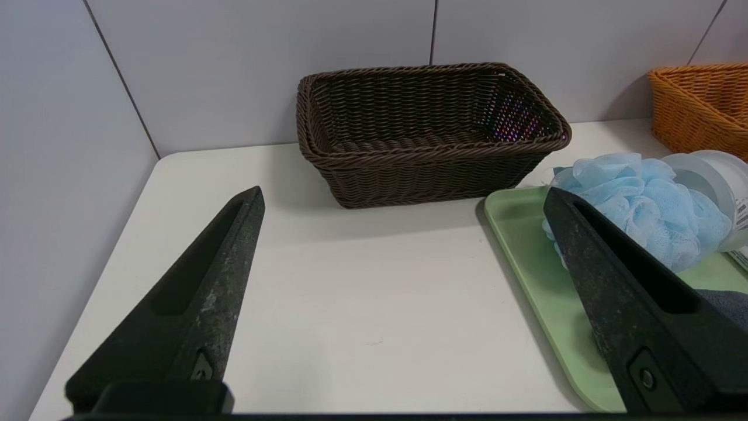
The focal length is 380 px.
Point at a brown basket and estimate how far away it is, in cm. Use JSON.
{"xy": [429, 132], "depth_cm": 56.8}
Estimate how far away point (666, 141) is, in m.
0.551
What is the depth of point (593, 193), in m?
0.335
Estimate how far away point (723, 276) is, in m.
0.374
